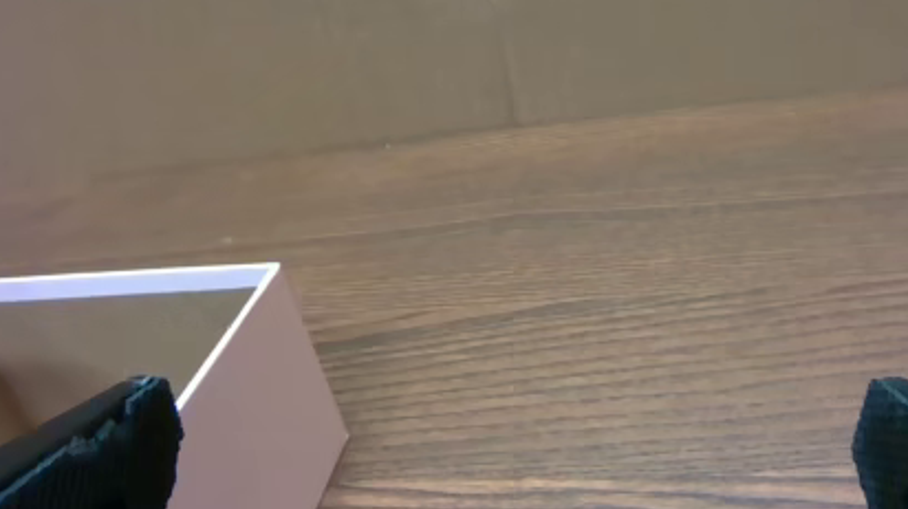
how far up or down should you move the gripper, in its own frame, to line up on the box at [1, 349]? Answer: Down 16.0 centimetres.
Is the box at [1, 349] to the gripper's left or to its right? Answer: Left!
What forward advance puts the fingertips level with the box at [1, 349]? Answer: 20.5 centimetres.
